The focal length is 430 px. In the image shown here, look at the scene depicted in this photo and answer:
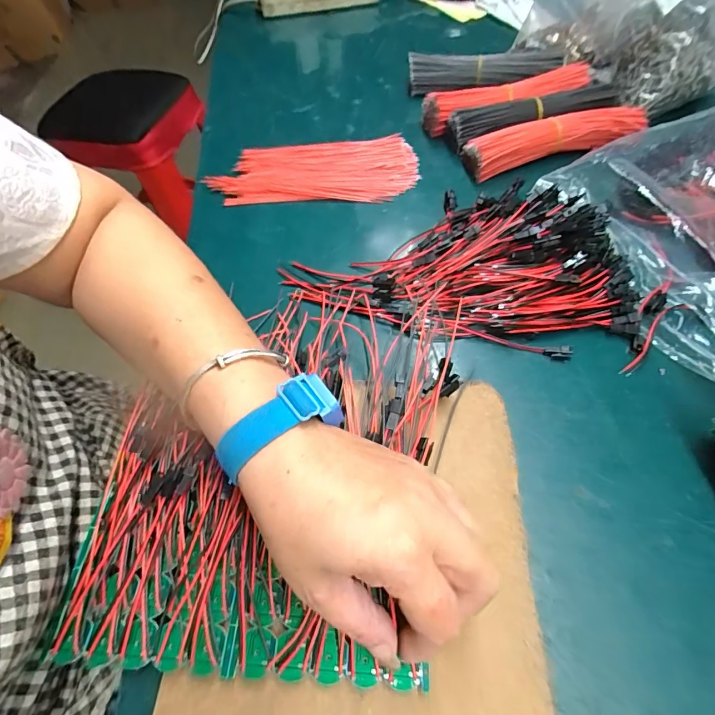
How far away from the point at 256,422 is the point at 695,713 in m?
0.251

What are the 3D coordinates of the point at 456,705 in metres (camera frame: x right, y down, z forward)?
(0.048, 0.171, 0.209)

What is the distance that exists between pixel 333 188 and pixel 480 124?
6.71 inches

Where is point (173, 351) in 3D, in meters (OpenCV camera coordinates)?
(-0.100, -0.003, 0.232)

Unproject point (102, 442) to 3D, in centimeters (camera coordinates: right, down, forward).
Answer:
(-20.2, 6.8, 33.7)

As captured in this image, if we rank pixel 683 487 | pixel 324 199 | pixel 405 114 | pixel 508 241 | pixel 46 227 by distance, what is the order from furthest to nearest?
pixel 405 114, pixel 324 199, pixel 508 241, pixel 683 487, pixel 46 227

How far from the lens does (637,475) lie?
267 mm

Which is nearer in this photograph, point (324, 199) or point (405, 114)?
point (324, 199)

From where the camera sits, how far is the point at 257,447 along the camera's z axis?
0.653ft

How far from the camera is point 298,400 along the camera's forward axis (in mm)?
212

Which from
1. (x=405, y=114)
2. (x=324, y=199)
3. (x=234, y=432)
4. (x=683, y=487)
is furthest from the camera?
(x=405, y=114)

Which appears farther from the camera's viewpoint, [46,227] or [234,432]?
[46,227]

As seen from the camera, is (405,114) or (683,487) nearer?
(683,487)

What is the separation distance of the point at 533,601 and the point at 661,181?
0.349 metres

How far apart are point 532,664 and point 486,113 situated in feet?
1.556

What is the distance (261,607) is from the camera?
22.8 cm

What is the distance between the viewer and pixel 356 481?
7.44 inches

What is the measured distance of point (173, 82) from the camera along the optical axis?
3.711ft

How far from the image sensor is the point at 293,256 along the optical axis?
1.264 feet

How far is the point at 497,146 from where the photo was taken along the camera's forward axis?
0.418 metres

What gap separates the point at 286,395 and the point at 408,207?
285 mm

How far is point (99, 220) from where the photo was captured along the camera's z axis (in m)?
0.262

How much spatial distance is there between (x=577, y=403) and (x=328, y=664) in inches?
8.79
